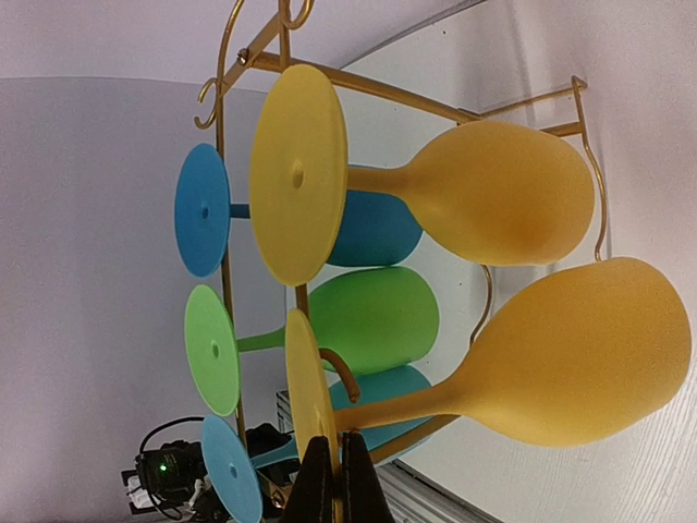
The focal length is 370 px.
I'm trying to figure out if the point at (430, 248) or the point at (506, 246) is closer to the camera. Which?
The nearer one is the point at (506, 246).
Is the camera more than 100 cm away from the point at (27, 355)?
No.
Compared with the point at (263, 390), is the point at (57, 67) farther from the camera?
No.
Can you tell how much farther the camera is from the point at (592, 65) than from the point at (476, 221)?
Roughly 13.4 cm.
